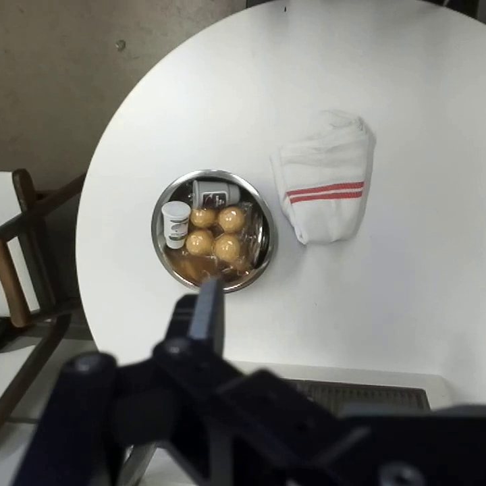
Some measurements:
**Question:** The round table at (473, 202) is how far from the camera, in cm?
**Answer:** 82.9

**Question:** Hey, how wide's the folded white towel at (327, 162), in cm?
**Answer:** 16.0

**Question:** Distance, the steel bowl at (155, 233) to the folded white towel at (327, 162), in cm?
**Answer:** 31.2

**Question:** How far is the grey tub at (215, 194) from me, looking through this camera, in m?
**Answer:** 0.808

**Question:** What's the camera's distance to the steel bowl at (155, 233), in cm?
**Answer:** 84.3

